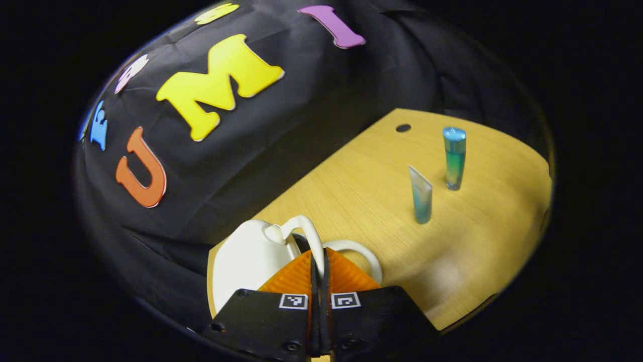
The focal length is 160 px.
**Under 60 centimetres from the camera, the light wood-grain desk located at <351, 191>? Yes or no?**
yes

**How far does pixel <441, 140> lie from the point of view of this shot, in centimetres? Roughly is fine.**
36

**Report the depth value at pixel <319, 249>. (Unit: centimetres) Roughly is fine.**
13

**between pixel <230, 174> and pixel <416, 248> which is further from camera**
pixel <230, 174>

**Report the depth value at pixel <284, 120>. (Unit: centimetres) Roughly is fine.**
45

**So is pixel <189, 214> further from the camera than 20 centimetres, would you say? Yes or no?**
yes

**How far into the scene is pixel <303, 79>, counting from the camera, in centimetres? Roughly is fine.**
40

